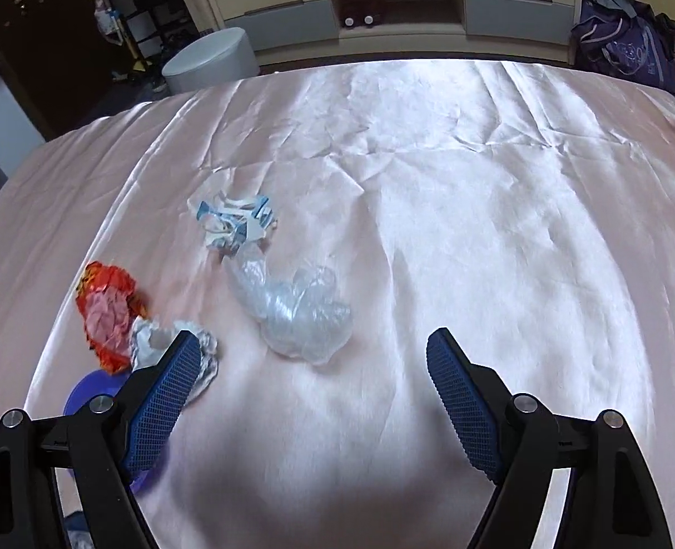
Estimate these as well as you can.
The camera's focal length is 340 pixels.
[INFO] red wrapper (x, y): (107, 312)
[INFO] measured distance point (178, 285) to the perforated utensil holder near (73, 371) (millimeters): No perforated utensil holder in view
